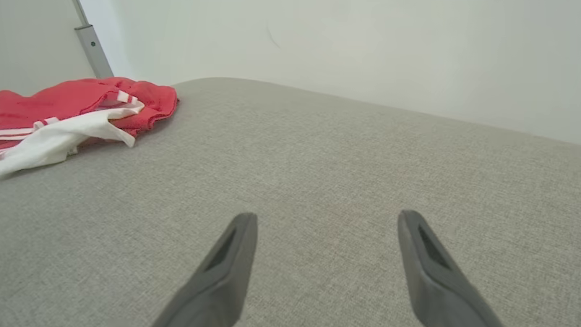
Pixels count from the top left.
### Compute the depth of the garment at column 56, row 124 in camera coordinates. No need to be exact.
Close to 32 centimetres.

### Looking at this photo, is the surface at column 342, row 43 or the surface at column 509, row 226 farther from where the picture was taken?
I'd go with the surface at column 342, row 43.

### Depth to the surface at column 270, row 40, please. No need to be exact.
Maybe 64 centimetres.

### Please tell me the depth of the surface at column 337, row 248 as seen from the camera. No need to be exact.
The surface at column 337, row 248 sits about 18 centimetres away.

